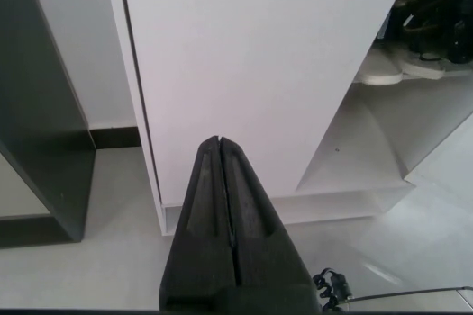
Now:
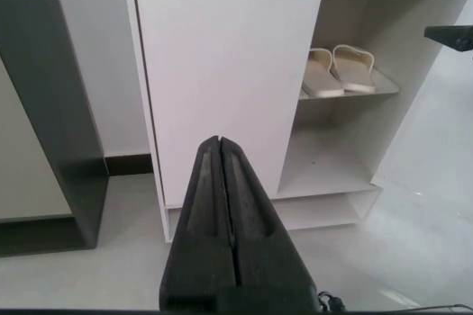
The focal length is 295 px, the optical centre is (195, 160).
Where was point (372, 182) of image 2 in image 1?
[406, 178]
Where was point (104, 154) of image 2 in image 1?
[89, 126]
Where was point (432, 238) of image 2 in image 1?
[456, 234]
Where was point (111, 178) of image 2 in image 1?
[98, 152]
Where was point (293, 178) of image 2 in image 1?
[313, 170]
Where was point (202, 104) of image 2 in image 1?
[215, 97]
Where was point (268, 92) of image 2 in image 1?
[308, 82]
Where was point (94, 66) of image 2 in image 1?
[67, 19]
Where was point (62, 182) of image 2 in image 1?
[34, 182]
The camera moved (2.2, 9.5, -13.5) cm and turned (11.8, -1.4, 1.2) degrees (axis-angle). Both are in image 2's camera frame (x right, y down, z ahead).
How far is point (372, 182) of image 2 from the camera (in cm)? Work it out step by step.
Same point in image 1: (406, 178)
Lens distortion: small
With the camera's turn undone = (406, 178) rotated by (-11.8, 1.4, -1.2) degrees = (425, 237)
Disparity in y = 237 - 182 = 55 px
Pixels from centre = 237 - 160 = 77 px
Depth = (focal length × move down - pixels from centre × move ahead) / disparity = (295 × 9.5 - 77 × (-13.5)) / 55 = (2802.5 - (-1039.5)) / 55 = 3842 / 55 = 69.9 cm
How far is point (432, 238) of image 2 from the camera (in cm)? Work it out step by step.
Same point in image 1: (456, 234)
Lens distortion: small
With the camera's turn undone = (456, 234) rotated by (-11.8, 1.4, -1.2) degrees = (492, 299)
Disparity in y = 299 - 238 = 61 px
Pixels from centre = 299 - 160 = 139 px
Depth = (focal length × move down - pixels from centre × move ahead) / disparity = (295 × 9.5 - 139 × (-13.5)) / 61 = (2802.5 - (-1876.5)) / 61 = 4679 / 61 = 76.7 cm
